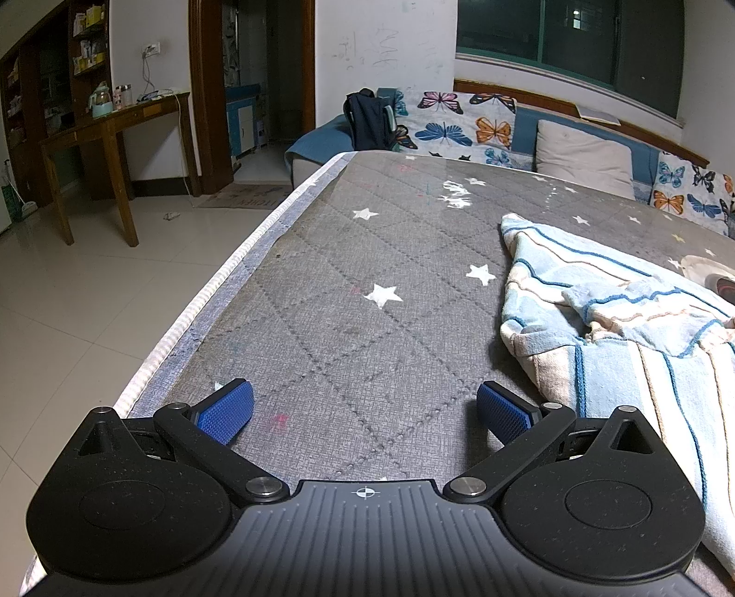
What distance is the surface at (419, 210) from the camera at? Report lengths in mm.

Around 334 millimeters.

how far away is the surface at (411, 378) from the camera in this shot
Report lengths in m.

Roughly 0.17 meters.

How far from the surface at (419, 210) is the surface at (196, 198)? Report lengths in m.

About 2.29 meters, straight-line.

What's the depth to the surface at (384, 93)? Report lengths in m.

1.55 meters or so.

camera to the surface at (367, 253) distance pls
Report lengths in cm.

Somewhere near 26 centimeters.

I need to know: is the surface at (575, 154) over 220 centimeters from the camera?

no

